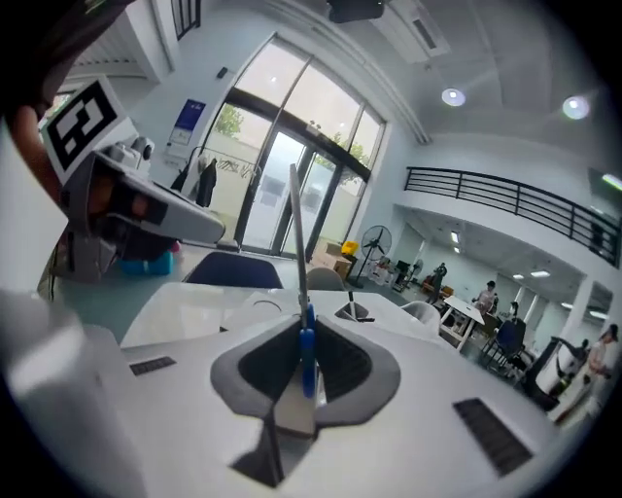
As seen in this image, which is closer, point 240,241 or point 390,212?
point 240,241

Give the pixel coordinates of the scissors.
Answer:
[300,236]

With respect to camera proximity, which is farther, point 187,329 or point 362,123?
point 362,123

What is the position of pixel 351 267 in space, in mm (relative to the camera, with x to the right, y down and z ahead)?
(879, 489, 3186)

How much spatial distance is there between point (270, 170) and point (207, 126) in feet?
4.142

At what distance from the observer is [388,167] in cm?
333.7

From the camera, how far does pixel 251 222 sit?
2.518 metres

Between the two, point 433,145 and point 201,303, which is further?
point 433,145

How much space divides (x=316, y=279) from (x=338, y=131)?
336.1 cm

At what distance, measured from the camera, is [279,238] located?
288.3cm

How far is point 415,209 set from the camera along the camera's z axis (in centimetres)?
343.7

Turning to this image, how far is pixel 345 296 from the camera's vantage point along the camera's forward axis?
0.717m

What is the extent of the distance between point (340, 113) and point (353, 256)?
3.347 metres

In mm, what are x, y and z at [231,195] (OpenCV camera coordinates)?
(-1352, -862, 2202)

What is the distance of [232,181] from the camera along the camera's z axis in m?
2.131

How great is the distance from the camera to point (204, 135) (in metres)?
1.565

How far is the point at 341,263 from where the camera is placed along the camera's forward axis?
2790mm

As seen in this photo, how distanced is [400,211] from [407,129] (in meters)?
2.546
